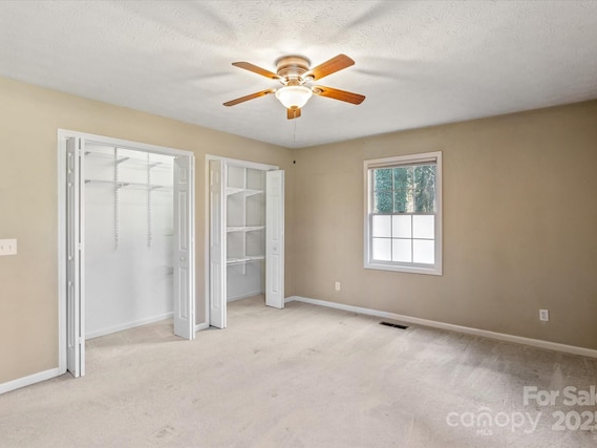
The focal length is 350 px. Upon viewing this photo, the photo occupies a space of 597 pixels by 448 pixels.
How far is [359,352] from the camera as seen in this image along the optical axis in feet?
11.7

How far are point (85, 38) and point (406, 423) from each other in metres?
3.26

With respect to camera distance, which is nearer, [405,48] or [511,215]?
[405,48]

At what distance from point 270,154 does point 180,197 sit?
69.6 inches

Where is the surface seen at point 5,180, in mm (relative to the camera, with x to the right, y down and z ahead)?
(-2350, -345, 2782)

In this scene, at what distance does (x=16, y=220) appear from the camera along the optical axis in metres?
2.84

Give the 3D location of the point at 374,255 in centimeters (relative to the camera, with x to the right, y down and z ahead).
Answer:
(108, 45, 502)

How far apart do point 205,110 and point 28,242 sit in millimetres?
2020

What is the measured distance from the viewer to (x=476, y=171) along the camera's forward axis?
13.3ft

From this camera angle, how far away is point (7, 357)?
279 centimetres

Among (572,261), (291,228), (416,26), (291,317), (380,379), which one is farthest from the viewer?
(291,228)

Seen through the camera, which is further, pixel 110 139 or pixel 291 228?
pixel 291 228

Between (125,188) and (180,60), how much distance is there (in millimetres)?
2353

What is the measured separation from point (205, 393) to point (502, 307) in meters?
3.24

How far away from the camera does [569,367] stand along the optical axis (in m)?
3.18

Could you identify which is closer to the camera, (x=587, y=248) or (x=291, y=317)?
(x=587, y=248)

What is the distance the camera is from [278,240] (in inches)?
206

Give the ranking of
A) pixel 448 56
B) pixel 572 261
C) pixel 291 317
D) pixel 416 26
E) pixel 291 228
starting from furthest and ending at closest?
pixel 291 228
pixel 291 317
pixel 572 261
pixel 448 56
pixel 416 26

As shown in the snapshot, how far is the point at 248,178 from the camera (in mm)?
5954

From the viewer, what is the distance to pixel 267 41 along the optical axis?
89.7 inches

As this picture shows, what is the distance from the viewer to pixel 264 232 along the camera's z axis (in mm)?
6156

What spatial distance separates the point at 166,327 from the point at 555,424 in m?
3.96

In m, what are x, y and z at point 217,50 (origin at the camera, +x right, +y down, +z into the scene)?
(-0.56, -1.19, 2.39)
